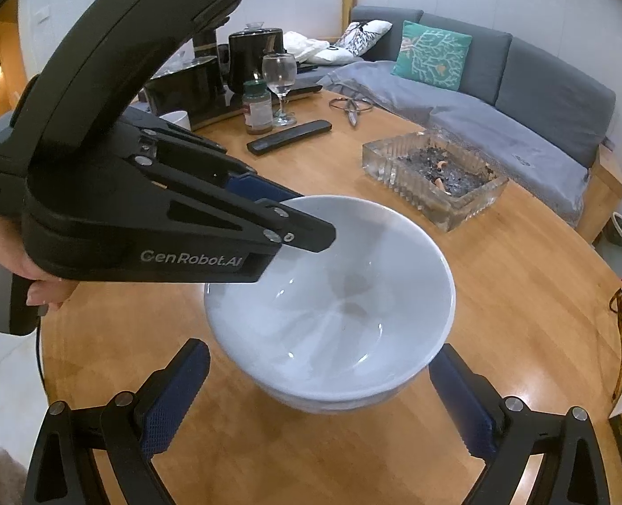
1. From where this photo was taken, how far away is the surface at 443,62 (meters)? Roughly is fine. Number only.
1.07
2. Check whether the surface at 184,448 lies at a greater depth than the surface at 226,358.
no
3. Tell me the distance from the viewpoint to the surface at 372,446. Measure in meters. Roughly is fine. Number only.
0.15
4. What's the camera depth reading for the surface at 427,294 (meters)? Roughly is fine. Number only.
0.13
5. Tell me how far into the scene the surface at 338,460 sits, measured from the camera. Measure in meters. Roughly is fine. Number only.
0.14
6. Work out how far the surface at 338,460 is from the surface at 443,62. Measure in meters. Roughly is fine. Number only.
1.63
